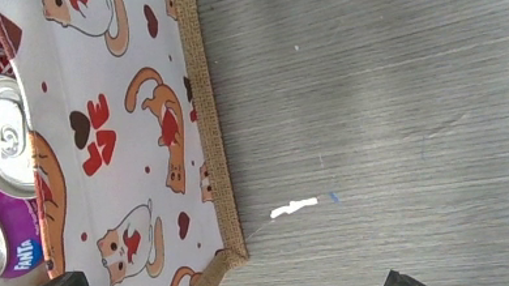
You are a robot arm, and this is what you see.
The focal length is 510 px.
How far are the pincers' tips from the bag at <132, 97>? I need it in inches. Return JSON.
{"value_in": 4.6}
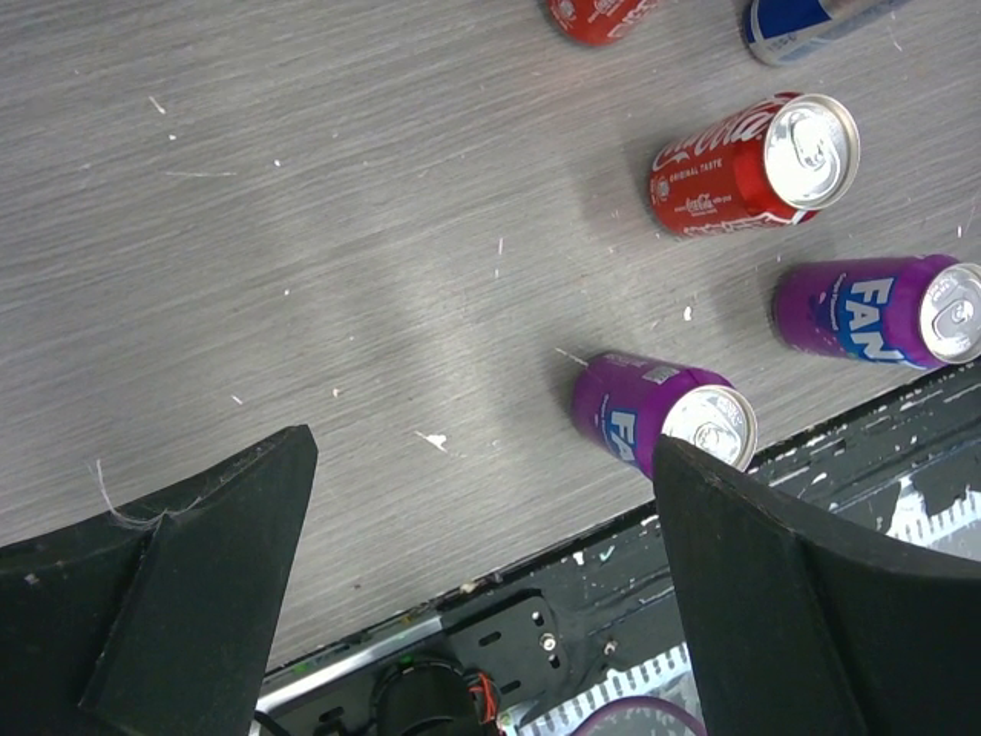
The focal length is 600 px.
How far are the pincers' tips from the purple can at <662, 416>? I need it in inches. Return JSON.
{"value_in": 6.5}
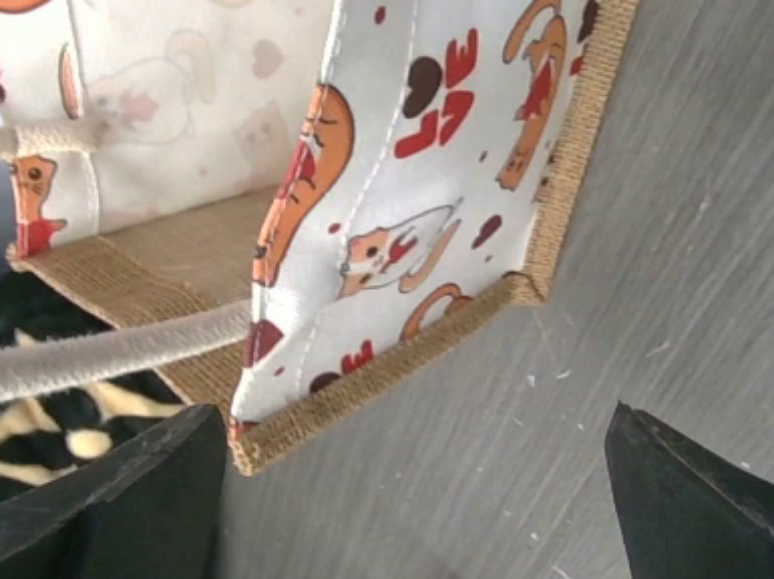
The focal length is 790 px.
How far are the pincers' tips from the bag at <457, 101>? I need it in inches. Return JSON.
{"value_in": 3.7}
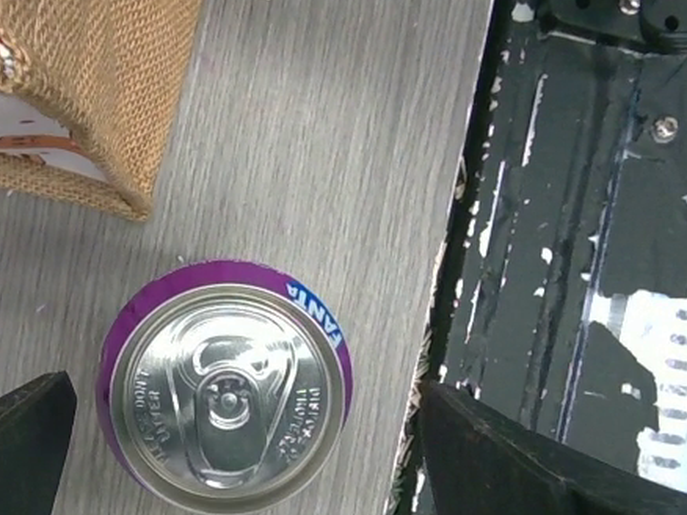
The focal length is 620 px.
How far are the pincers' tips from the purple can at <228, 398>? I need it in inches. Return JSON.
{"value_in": 0.4}
